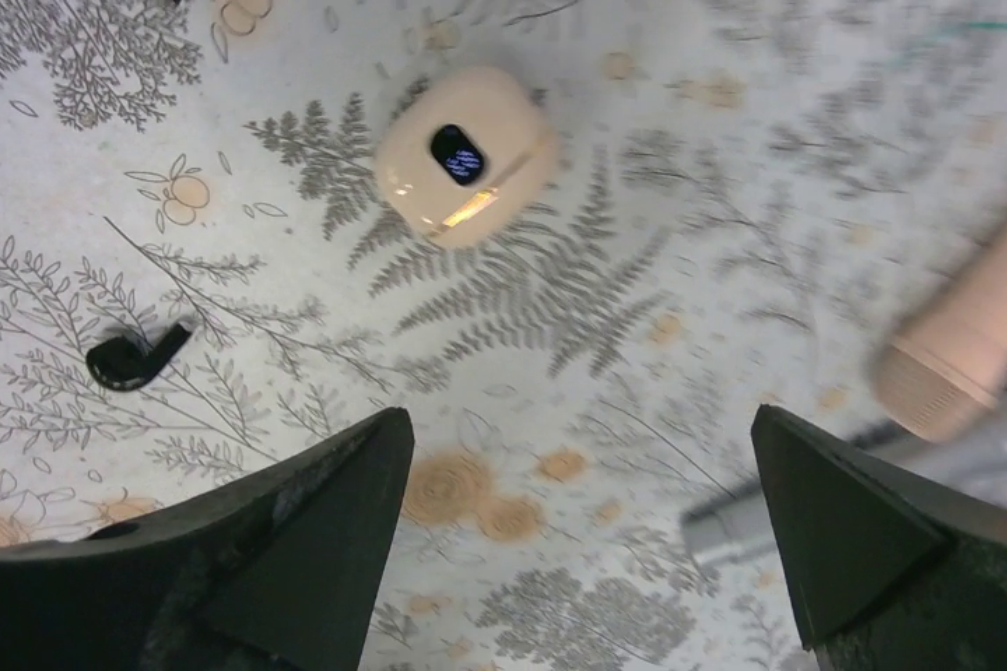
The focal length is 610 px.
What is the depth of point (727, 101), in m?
0.22
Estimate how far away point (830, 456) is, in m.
0.10
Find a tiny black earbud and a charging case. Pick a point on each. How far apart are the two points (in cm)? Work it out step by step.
Tiny black earbud: at (123, 364), depth: about 19.3 cm
Charging case: at (469, 146), depth: about 17.7 cm
Offset in the image plane: about 13.2 cm
Depth offset = 19.3 - 17.7 = 1.6 cm
Distance = sqrt(offset in the image plane^2 + depth offset^2) = sqrt(13.2^2 + 1.6^2) = 13.3 cm
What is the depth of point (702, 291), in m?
0.26
